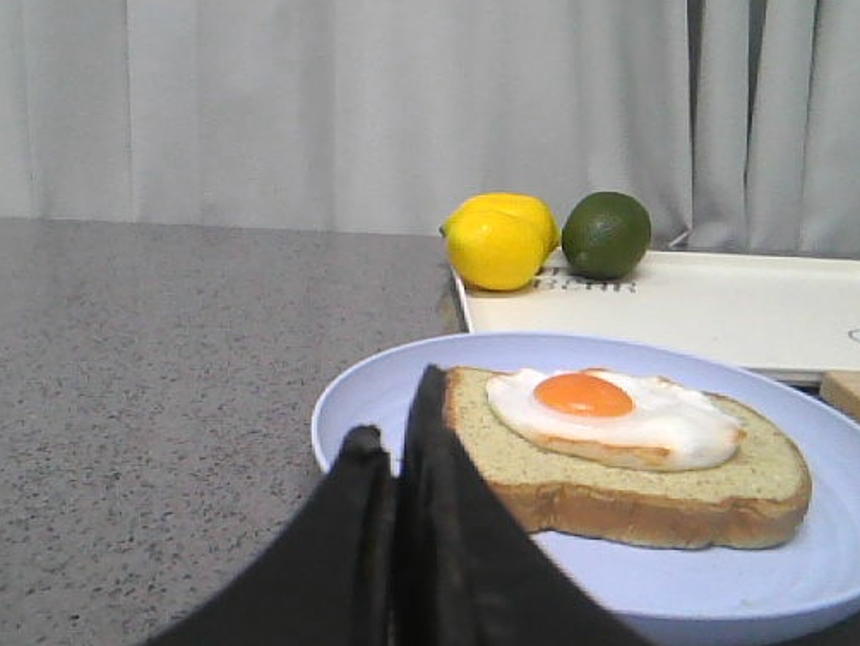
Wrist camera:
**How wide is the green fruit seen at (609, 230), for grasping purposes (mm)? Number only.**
66

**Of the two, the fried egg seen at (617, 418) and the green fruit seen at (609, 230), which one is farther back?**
green fruit

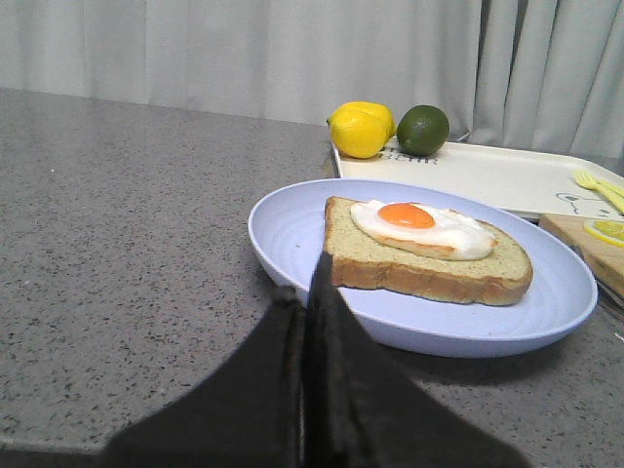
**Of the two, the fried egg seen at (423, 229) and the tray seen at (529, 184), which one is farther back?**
tray

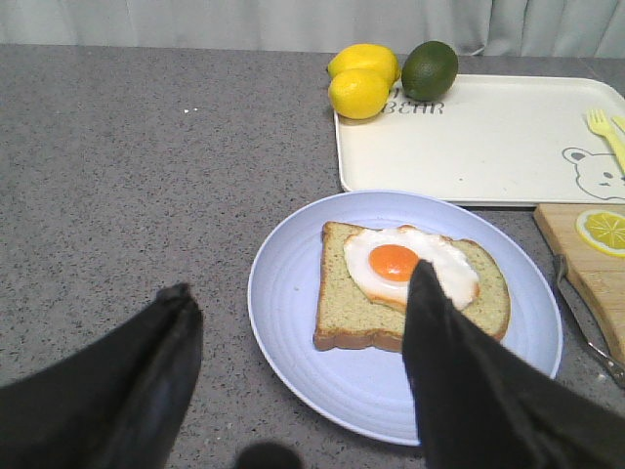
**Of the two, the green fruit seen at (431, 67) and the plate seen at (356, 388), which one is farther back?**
green fruit

